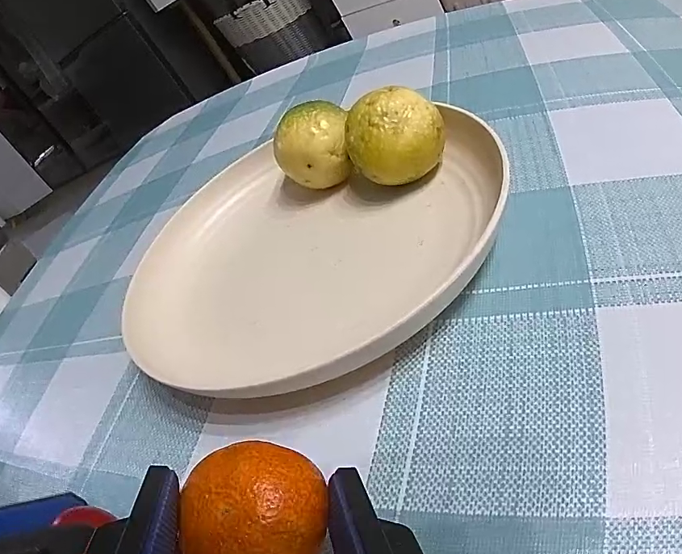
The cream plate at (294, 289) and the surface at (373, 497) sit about 109 mm from each other.
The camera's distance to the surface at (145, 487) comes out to 98 mm.
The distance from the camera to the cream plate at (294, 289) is 225 mm.
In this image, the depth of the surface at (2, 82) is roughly 2055 mm.
